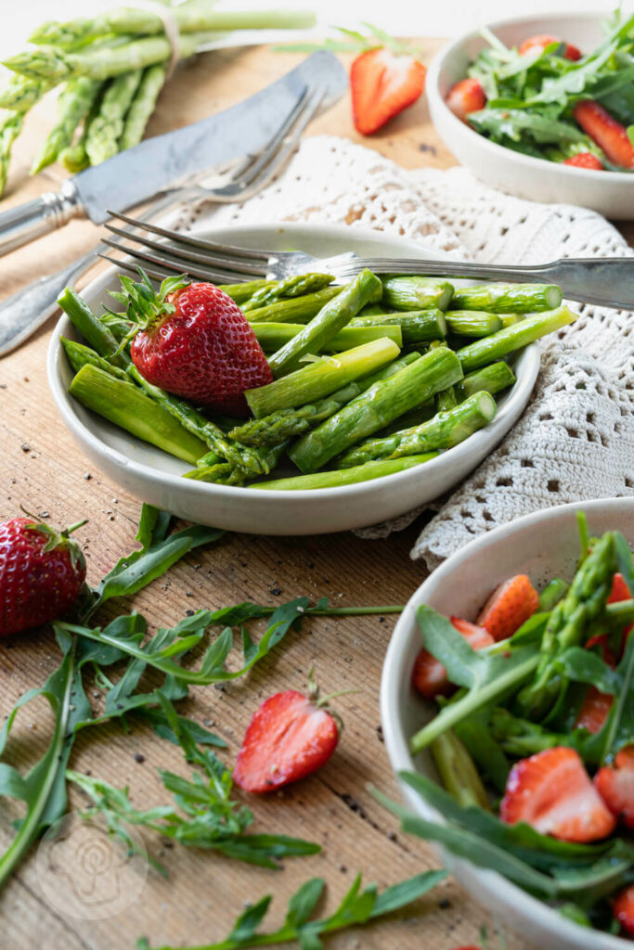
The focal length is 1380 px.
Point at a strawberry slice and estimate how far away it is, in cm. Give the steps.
Location: (556, 797)
Edges: (511, 772), (613, 829)
Size in the image = √((613 - 511)² + (829 - 772)²) = 117 px
Real size ≈ 3.0 cm
Distance from the camera = focal length · real size / size in the image = 1380 · 3.0 / 117 = 35.4 cm
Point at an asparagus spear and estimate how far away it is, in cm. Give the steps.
Location: (155, 23)
Edges: (32, 34), (312, 14)
Size in the image = √((312 - 32)² + (34 - 14)²) = 281 px
Real size ≈ 14.5 cm
Distance from the camera = focal length · real size / size in the image = 1380 · 14.5 / 281 = 71.2 cm
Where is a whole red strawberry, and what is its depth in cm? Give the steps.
Location: (198, 345)
Edges: (123, 278), (251, 389)
Size in the image = √((251 - 123)² + (389 - 278)²) = 169 px
Real size ≈ 5.6 cm
Distance from the camera = focal length · real size / size in the image = 1380 · 5.6 / 169 = 45.7 cm
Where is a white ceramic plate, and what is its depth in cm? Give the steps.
Location: (252, 502)
Edges: (71, 430), (519, 414)
Size in the image = √((519 - 71)² + (430 - 414)²) = 448 px
Real size ≈ 14.5 cm
Distance from the camera = focal length · real size / size in the image = 1380 · 14.5 / 448 = 44.7 cm
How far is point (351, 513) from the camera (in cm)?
43.7
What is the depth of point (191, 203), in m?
0.622
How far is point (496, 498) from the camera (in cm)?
45.0
